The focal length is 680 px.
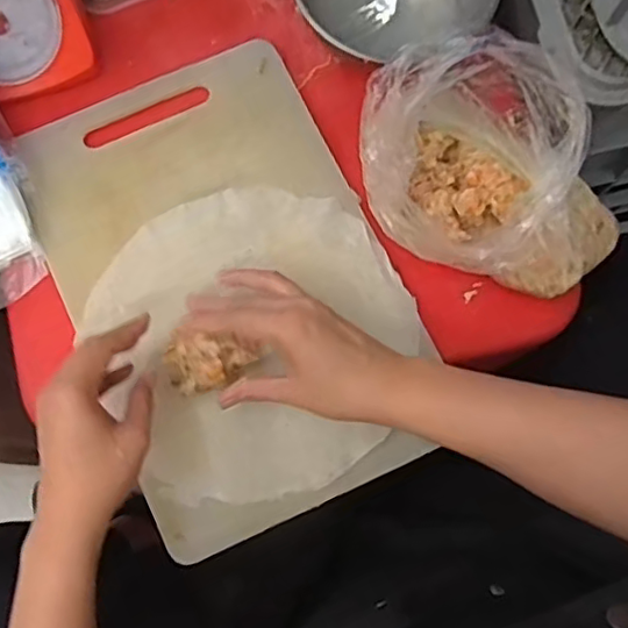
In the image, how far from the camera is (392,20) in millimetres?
635

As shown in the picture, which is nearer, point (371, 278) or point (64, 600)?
point (64, 600)

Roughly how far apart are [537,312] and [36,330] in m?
0.424

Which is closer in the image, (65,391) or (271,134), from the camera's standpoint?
(65,391)

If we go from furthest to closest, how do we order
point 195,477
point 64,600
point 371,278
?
point 371,278, point 195,477, point 64,600

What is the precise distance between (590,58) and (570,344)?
24.2 cm

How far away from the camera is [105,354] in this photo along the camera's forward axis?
0.447m

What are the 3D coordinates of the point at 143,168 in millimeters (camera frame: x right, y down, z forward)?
(-150, -125, 586)

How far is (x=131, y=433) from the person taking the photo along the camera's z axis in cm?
43.8

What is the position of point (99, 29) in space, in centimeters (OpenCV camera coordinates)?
(-20.6, -26.7, 64.4)

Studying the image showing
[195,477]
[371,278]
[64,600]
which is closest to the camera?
[64,600]

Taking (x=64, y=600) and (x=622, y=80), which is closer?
(x=64, y=600)

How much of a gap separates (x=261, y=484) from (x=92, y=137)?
0.332 meters

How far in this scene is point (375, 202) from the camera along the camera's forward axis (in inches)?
21.13

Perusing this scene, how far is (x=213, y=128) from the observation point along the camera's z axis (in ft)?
2.006

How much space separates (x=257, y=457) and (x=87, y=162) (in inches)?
11.35

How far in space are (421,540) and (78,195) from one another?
404 millimetres

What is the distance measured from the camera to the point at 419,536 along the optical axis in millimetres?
562

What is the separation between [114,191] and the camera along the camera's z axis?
0.575 m

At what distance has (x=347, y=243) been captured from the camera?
1.918ft

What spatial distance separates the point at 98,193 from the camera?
572 millimetres

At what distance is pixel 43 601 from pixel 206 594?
0.905 ft

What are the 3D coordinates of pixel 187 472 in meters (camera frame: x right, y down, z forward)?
(-0.101, 0.126, 0.526)
